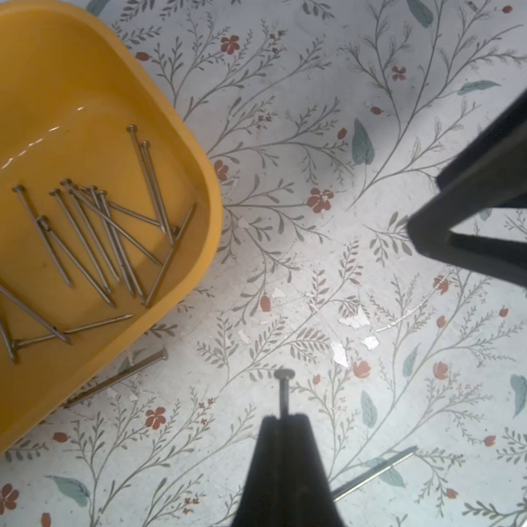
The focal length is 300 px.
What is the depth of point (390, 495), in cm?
20.1
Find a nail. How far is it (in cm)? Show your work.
Location: (19, 189)
Endpoints: (17, 185), (73, 285)
Apparent size = sqrt((73 - 17)^2 + (285 - 185)^2) = 115 px
Real size: about 7.3 cm
Depth = focal length * real size / apparent size = 300 * 7.3 / 115 = 19.0 cm
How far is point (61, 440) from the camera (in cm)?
19.4
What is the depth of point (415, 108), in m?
0.220
